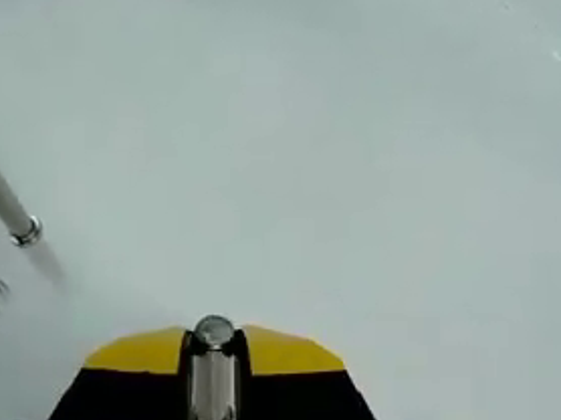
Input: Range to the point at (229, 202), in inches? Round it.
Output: 8 in
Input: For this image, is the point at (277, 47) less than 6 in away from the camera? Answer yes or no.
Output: No
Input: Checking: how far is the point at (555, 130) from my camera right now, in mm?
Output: 273 mm
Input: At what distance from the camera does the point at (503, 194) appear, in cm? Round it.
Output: 23 cm
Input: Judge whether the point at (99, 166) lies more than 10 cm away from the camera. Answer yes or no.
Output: Yes
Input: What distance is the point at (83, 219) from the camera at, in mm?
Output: 180 mm
